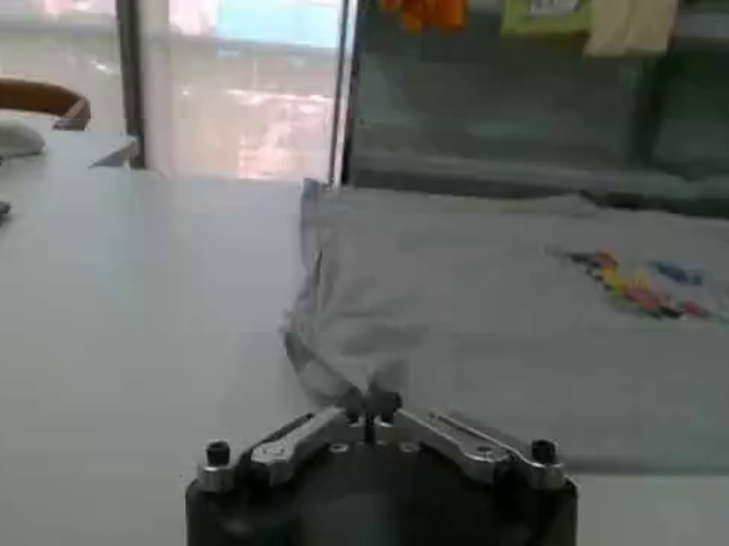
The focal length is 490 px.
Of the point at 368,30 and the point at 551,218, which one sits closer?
the point at 551,218

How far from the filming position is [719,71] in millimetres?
1302

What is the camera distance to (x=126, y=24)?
1534 millimetres

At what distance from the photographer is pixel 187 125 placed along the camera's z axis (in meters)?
1.679

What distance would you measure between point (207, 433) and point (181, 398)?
0.098 ft

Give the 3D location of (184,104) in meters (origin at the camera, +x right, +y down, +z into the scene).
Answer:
(-0.619, -0.579, 1.652)

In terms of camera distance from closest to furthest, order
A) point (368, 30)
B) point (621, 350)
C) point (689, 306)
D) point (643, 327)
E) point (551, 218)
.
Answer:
point (621, 350) < point (643, 327) < point (689, 306) < point (551, 218) < point (368, 30)

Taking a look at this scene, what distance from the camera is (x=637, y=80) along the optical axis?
4.974ft

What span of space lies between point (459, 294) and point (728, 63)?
4.357 feet

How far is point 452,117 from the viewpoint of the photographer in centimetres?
151.9

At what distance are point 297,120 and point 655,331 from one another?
4.905 ft

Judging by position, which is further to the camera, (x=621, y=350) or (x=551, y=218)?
(x=551, y=218)

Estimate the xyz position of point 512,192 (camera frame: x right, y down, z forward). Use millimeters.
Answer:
(452, -247, 1533)

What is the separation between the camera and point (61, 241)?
39.5cm

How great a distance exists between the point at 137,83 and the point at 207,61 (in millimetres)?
251

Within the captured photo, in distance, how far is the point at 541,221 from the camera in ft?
1.972

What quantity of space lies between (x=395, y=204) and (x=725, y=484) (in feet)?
1.413

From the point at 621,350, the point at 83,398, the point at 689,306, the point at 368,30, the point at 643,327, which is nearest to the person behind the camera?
the point at 83,398

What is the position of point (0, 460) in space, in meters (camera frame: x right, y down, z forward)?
(-0.152, 0.079, 0.194)

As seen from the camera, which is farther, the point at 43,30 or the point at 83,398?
the point at 43,30

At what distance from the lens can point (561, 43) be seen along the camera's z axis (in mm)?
1107

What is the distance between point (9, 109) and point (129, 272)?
58.99 inches

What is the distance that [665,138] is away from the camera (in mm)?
1471
